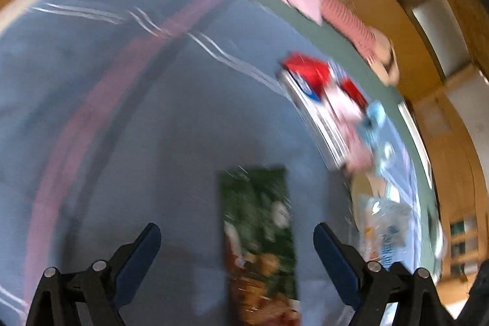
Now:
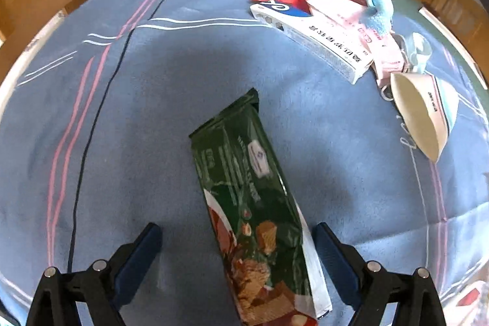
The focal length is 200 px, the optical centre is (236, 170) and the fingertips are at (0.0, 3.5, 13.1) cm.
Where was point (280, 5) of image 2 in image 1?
[302, 81]
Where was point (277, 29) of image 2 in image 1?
[292, 101]
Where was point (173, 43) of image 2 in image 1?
[217, 76]
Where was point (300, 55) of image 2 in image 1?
[301, 133]
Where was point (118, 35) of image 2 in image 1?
[165, 30]
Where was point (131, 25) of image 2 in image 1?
[179, 26]
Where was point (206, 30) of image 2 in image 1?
[243, 77]
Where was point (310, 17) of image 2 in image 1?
[319, 103]
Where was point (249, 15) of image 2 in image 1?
[275, 76]
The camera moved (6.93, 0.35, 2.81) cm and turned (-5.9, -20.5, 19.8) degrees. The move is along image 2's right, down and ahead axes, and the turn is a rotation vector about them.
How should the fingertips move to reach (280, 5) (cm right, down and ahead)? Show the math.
Match in image 1: (302, 81)
Lens distortion: too large to triangulate
Estimated depth ≈ 15.2 cm
Right of the camera ≈ 4.7 cm
Down from the camera ≈ -17.3 cm
Offset = (right, down, depth) - fingertips = (4.7, -17.3, 15.2) - (0.0, 3.5, 13.1) = (4.7, -20.8, 2.1) cm
Would the fingertips close on that exact spot? no
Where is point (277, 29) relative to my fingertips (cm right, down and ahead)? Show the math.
Match in image 1: (292, 101)
Lens distortion: large, but it has little effect on this depth
Corrected for the turn = (292, 101) rotated by (5.9, 20.5, -19.8) degrees = (346, 31)
Disparity in x = 346 - 277 = 69 px
Pixels from centre = 346 - 236 = 110 px
Depth = (focal length · move right - pixels from centre · move ahead) / disparity = (200 · 6.93 - 110 · 2.81) / 69 = (1386 - 309.1) / 69 = 1076.9 / 69 = 15.6 cm
Right of the camera ≈ 4.0 cm
Down from the camera ≈ -13.8 cm
Offset = (right, down, depth) - fingertips = (4.0, -13.8, 15.6) - (0.0, 3.5, 13.1) = (4.0, -17.3, 2.5) cm
Would the fingertips close on that exact spot? no
